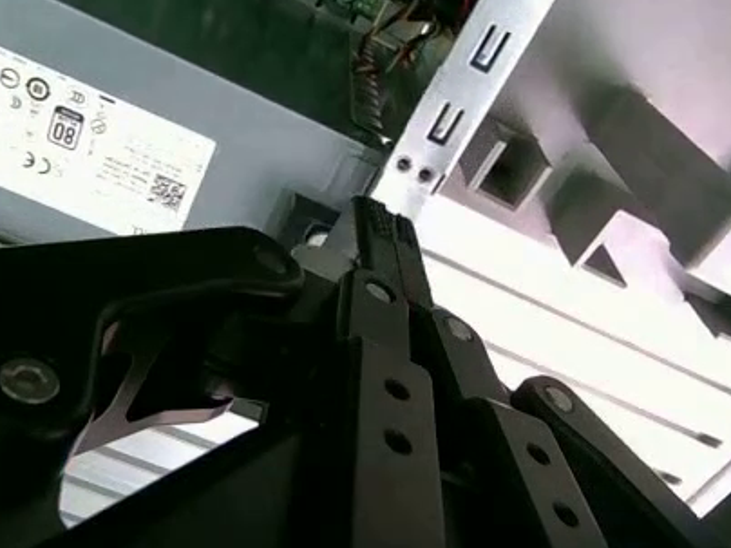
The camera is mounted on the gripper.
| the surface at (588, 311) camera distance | 434 millimetres |
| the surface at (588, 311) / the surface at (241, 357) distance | 357 millimetres |
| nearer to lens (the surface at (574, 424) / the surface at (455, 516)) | the surface at (455, 516) |
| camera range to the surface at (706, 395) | 469 millimetres |
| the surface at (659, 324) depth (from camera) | 439 millimetres |
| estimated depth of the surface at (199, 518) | 70 millimetres |
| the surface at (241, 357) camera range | 111 millimetres |
